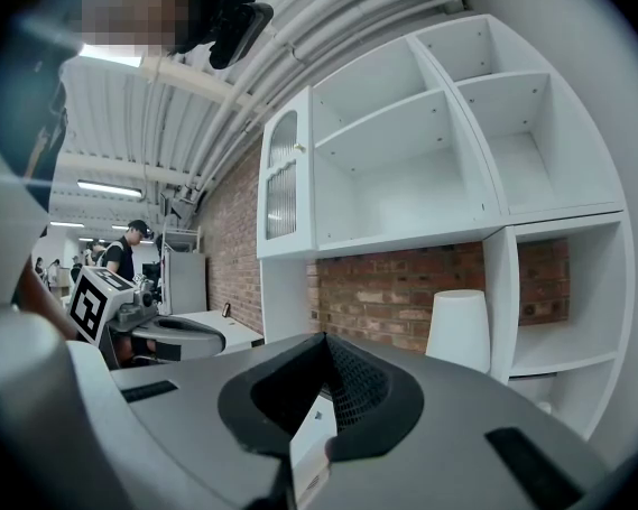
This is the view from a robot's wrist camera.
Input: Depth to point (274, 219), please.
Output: 0.584 m
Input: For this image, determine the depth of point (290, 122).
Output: 0.557 m
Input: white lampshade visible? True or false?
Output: true
